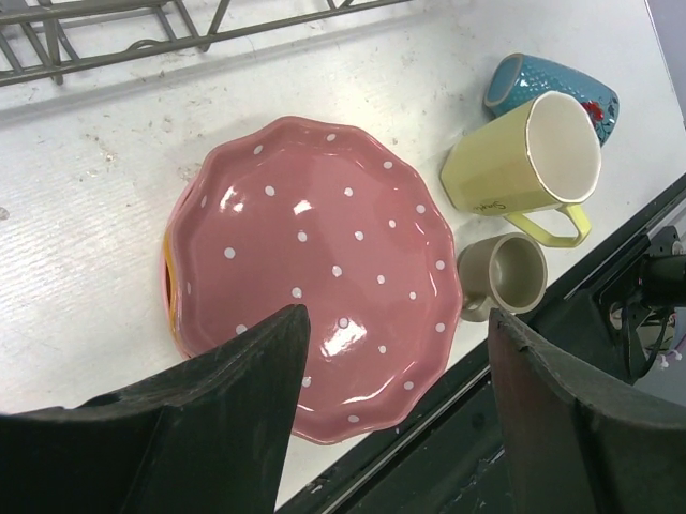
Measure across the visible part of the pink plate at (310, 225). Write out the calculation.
Physical span ≈ 19.3 cm
Edges: (194, 183), (444, 366)
Span in the image = √((444 − 194)² + (366 − 183)²) = 310 px
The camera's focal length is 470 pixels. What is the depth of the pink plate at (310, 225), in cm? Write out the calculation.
Depth = focal length × physical span ÷ span in the image = 470 × 19.3 ÷ 310 = 29.3 cm
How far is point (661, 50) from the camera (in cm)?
64.9
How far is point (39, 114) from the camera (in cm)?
25.6
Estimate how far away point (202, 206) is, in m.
0.24
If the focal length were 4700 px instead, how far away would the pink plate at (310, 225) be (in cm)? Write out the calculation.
Depth = focal length × physical span ÷ span in the image = 4700 × 19.3 ÷ 310 = 292.6 cm
